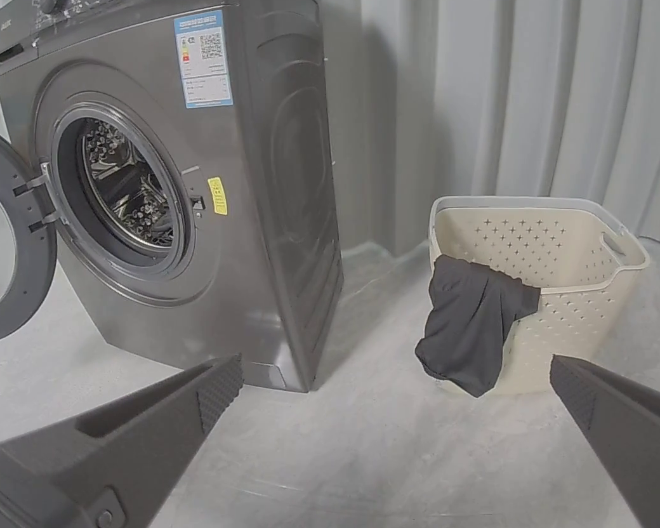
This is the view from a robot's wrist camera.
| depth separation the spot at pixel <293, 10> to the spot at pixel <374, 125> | 422 millimeters. |
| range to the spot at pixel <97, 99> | 412 millimeters. |
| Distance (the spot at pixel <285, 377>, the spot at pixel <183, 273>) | 288 millimeters. |
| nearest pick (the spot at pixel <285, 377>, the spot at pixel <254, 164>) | The spot at pixel <254, 164>. |
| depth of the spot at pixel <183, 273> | 572 millimeters. |
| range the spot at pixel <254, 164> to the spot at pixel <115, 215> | 450 millimeters. |
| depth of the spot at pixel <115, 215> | 663 millimeters. |
